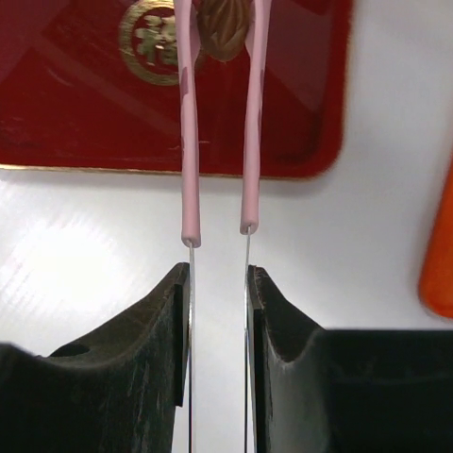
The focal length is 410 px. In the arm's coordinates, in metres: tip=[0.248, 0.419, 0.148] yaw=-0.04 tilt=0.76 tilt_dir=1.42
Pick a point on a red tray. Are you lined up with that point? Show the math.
Red tray: pixel (67, 92)
Where the gripper would land, going straight down: (209, 228)
Offset right in the picture ≈ -0.091 m
Offset up in the picture ≈ 0.090 m
Picture right, in the arm's axes = (cos(yaw), sin(yaw)) = (cos(-0.04), sin(-0.04)) = (0.999, -0.040)
Picture up, in the arm's axes = (-sin(yaw), cos(yaw)) = (0.040, 0.999)
Move = offset right × picture right + offset up × picture up = -0.091 × (0.999, -0.040) + 0.090 × (0.040, 0.999) = (-0.087, 0.094) m
Goal = tip + move = (0.248, 0.419) + (-0.087, 0.094) = (0.161, 0.513) m
Length of the move = √((-0.087)² + 0.094²) = 0.128 m
Lined up (within 0.02 m)? 0.128 ≥ 0.02, so no
